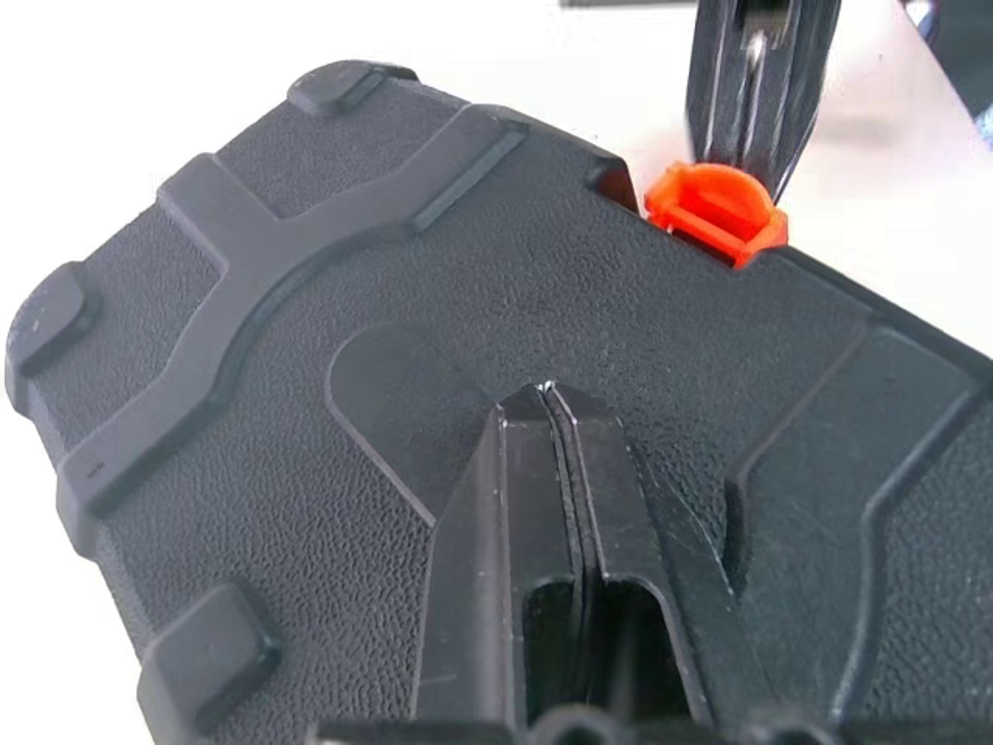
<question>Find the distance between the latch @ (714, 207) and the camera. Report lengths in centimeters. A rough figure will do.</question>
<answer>13</answer>
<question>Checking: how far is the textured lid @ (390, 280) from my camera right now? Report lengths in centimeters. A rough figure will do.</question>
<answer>14</answer>
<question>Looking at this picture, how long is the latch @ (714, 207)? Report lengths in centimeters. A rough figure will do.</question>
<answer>3</answer>
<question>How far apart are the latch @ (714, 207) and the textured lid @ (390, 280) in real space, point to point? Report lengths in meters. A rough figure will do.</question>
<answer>0.07</answer>
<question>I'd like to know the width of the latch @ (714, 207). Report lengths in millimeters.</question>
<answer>17</answer>
